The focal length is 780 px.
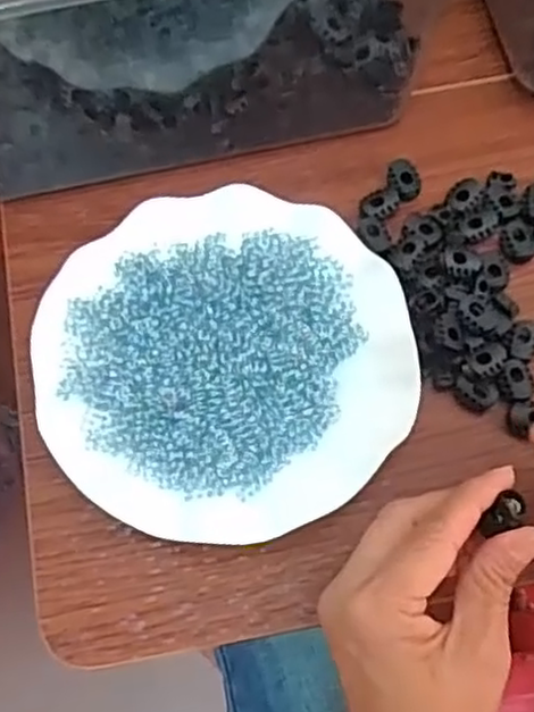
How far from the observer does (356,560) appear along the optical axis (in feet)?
1.027

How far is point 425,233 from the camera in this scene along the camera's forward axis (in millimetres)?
428

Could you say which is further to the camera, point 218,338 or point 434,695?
point 218,338

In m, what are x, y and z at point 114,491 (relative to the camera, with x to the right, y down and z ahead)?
(-0.072, 0.064, 0.364)

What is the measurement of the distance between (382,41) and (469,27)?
9.4 cm

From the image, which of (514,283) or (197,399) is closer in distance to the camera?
(197,399)

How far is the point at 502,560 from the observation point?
30.4cm

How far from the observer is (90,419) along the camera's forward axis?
14.89 inches

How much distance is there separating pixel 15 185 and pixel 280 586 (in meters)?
0.260

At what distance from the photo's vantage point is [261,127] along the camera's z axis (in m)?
0.439

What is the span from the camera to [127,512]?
1.173 ft

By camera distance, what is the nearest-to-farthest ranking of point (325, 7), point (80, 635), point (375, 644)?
1. point (375, 644)
2. point (80, 635)
3. point (325, 7)

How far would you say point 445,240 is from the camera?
425mm

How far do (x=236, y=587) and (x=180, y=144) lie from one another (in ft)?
0.799

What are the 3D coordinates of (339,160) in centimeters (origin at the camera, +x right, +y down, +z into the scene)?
(4.2, -11.2, 46.6)

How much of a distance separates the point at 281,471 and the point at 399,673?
0.117 meters

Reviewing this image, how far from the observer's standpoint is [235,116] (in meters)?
0.429

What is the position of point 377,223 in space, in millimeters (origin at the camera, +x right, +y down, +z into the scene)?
(60, -71, 430)

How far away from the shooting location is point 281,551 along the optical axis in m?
0.376

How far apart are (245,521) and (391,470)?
0.083m

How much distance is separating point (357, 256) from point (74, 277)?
0.146 meters

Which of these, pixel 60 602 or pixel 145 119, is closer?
pixel 60 602

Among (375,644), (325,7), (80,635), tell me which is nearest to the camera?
(375,644)
